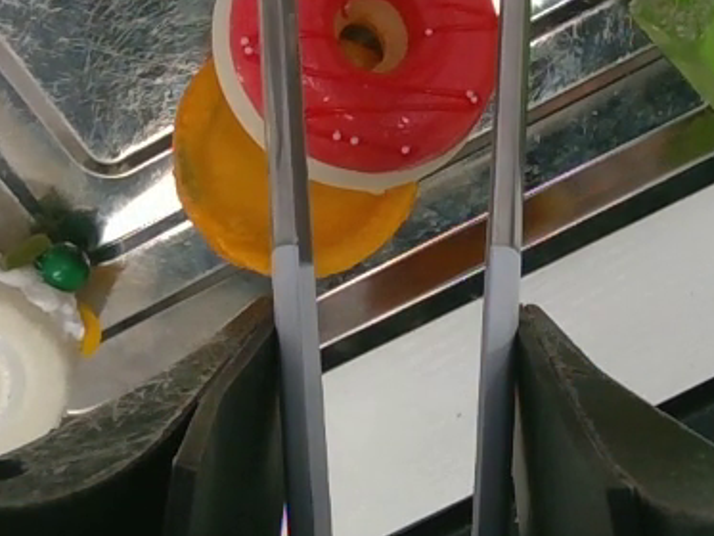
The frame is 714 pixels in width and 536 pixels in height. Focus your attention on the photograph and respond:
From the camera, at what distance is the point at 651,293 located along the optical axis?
0.889ft

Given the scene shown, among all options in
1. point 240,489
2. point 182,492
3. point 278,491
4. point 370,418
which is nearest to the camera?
point 182,492

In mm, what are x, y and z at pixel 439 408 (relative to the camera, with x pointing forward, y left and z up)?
(292, -29, -49)

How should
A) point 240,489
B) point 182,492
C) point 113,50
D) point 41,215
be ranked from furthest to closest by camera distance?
1. point 41,215
2. point 113,50
3. point 240,489
4. point 182,492

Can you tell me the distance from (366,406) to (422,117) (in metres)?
0.134

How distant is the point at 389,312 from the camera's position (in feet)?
0.857

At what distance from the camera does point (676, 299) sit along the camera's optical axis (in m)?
0.273

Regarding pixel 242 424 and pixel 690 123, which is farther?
pixel 690 123

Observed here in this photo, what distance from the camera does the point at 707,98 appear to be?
219 millimetres

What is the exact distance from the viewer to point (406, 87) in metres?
0.183

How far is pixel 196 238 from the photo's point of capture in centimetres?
25.2

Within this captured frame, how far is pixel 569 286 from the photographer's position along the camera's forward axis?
0.881 feet

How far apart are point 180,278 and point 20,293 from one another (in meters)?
0.046

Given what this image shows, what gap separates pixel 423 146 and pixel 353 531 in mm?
185

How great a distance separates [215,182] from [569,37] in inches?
4.13

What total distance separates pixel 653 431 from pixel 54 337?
0.607ft

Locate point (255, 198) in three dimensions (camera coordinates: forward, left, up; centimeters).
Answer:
(20.2, 2.4, 1.7)

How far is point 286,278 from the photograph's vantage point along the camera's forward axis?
12.8 cm

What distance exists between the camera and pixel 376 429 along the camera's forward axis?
295mm

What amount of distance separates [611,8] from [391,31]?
0.248 ft

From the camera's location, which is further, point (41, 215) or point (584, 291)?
point (584, 291)

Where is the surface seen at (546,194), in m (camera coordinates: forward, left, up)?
(0.247, -0.058, 0.022)
